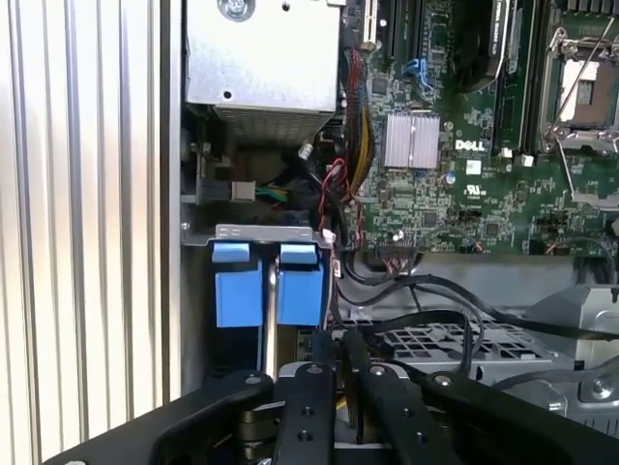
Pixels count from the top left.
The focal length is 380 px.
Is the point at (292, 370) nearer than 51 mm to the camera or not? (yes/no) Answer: no
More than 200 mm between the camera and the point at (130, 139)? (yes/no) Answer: yes
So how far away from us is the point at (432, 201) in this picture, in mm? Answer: 327 mm
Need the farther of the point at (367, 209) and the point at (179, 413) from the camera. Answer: the point at (367, 209)
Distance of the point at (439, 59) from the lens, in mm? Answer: 311 mm
